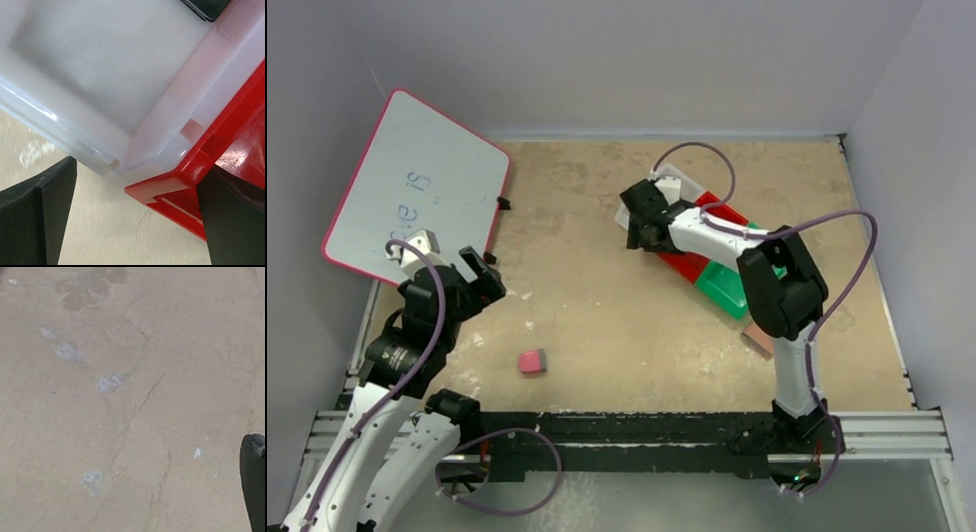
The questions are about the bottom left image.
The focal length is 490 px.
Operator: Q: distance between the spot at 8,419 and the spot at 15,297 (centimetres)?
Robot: Approximately 8 centimetres
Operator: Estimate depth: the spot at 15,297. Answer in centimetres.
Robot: Approximately 33 centimetres
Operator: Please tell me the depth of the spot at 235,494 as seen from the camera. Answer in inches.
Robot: Approximately 15 inches
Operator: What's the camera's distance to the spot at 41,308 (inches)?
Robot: Approximately 13 inches
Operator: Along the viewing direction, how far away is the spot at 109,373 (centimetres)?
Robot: Approximately 35 centimetres
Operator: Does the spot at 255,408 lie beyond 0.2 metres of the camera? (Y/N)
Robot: Y
